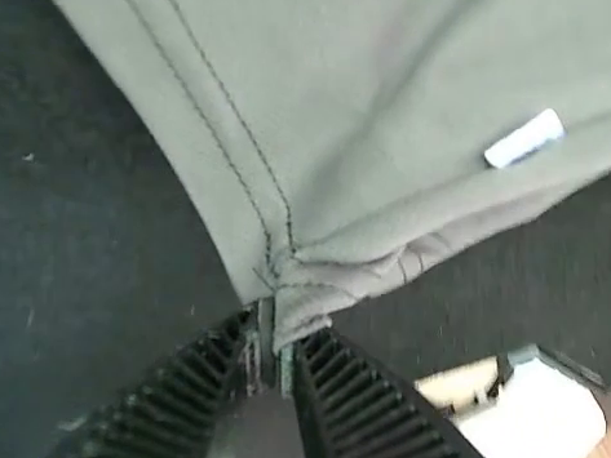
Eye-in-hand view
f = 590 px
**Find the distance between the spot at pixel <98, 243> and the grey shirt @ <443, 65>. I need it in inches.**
4.3 inches.

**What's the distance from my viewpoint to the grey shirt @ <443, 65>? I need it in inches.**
5.7 inches.

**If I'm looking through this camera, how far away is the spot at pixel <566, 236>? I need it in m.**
0.189 meters.

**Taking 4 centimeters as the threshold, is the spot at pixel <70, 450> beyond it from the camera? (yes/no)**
Yes.

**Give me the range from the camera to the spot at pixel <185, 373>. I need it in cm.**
10.9 centimeters.

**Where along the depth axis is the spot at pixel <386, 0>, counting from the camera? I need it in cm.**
13.9 centimeters.

